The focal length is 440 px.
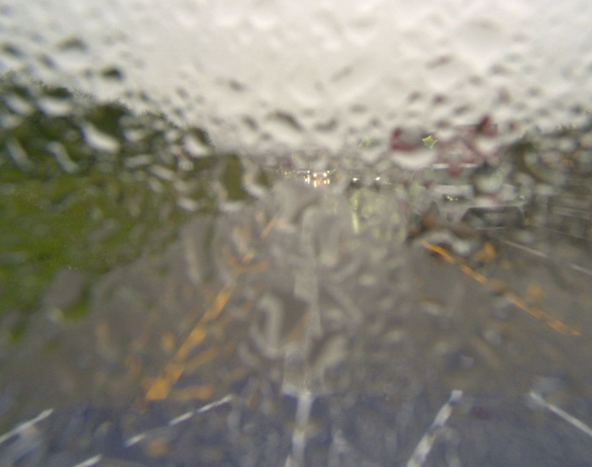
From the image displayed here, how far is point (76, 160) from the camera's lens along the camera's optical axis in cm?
5390

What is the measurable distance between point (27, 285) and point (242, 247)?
13.2ft

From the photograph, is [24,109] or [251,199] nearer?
[251,199]

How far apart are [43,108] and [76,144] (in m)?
5.55

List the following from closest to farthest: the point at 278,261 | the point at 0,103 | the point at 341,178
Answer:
the point at 278,261, the point at 341,178, the point at 0,103

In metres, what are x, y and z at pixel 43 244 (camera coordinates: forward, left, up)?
(11.01, 6.14, -0.20)

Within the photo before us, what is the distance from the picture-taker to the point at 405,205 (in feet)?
40.1

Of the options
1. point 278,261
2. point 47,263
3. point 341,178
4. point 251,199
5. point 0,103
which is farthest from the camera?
point 0,103

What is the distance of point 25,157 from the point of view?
157 feet

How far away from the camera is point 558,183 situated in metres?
21.8

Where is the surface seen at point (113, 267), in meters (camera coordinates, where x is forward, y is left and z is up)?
(7.71, 3.09, -0.53)

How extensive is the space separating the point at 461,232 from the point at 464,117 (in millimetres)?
17364

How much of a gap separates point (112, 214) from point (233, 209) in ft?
16.2

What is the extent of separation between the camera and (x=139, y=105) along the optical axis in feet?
234

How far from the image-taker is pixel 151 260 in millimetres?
8702

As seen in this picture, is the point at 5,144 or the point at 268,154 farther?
the point at 5,144

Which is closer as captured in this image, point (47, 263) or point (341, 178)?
point (47, 263)

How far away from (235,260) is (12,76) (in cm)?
6219

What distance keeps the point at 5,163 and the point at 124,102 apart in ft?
98.9

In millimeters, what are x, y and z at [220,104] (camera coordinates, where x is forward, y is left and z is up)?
(16015, 2832, 4914)

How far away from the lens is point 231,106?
16.2 meters

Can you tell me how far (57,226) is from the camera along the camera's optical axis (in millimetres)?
13730

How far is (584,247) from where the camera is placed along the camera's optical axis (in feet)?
27.1
